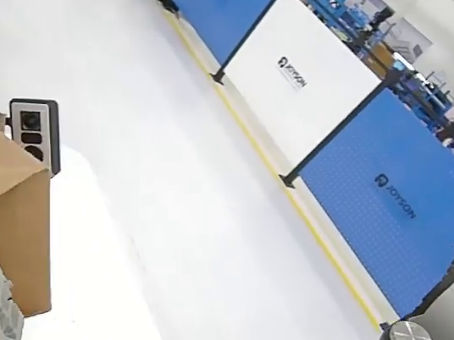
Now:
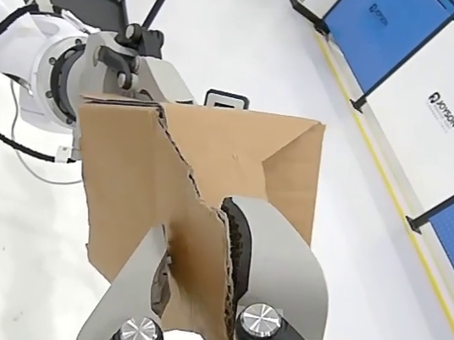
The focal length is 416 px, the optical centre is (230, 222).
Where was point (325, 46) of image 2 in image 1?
[177, 24]
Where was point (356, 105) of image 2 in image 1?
[216, 78]
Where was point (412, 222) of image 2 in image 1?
[284, 178]
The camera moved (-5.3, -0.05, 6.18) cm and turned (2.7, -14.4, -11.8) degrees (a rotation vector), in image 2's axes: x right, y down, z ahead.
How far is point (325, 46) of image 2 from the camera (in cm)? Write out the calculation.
Match in image 1: (177, 24)
Lens distortion: small
Corrected for the turn = (177, 24) rotated by (-2.7, 14.4, 11.8) degrees = (321, 50)
Shift in x = 321 - 325 = -4 px, too small to triangulate
Estimated depth ≈ 366.3 cm
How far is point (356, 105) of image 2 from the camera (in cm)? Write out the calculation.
Match in image 1: (216, 78)
Lens distortion: small
Corrected for the turn = (216, 78) rotated by (-2.7, 14.4, 11.8) degrees = (349, 106)
Shift in x = 349 - 356 = -7 px, too small to triangulate
Estimated depth ≈ 329.7 cm
